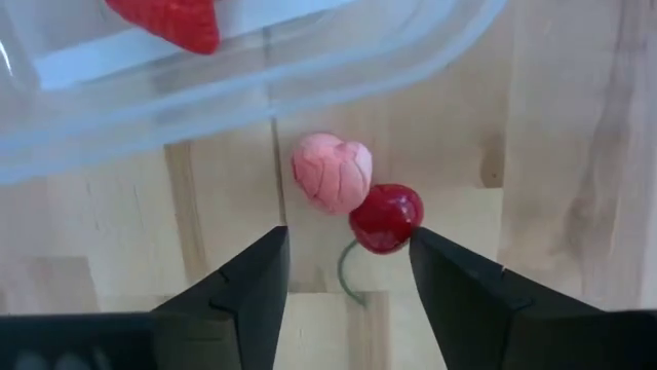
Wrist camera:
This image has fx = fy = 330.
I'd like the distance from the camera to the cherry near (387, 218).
roughly 116mm

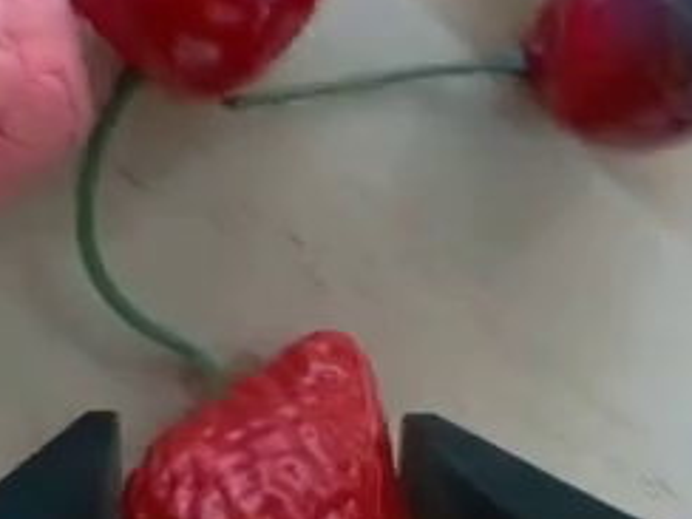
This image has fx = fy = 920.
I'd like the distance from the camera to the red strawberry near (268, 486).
roughly 95mm

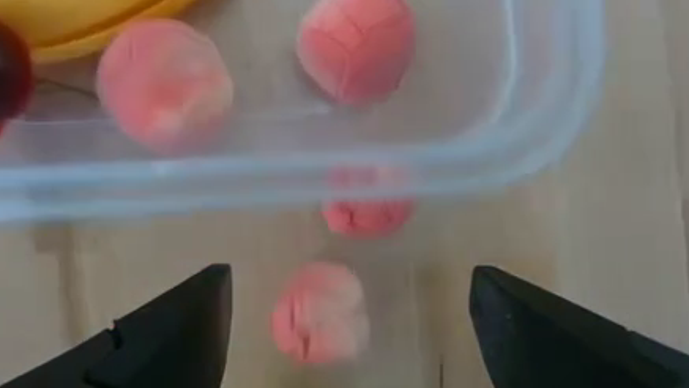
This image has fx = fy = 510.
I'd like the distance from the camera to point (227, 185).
roughly 139mm

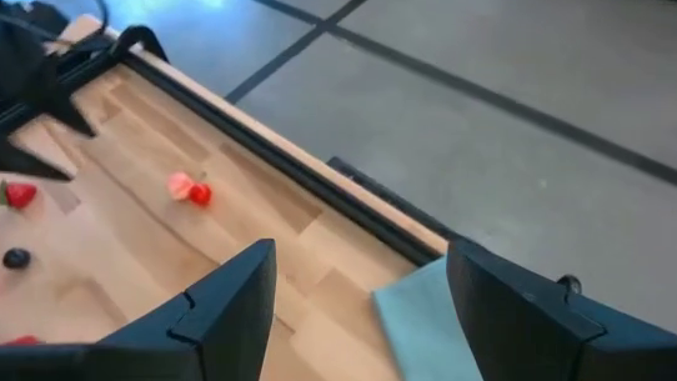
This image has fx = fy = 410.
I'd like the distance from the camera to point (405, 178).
roughly 1507mm

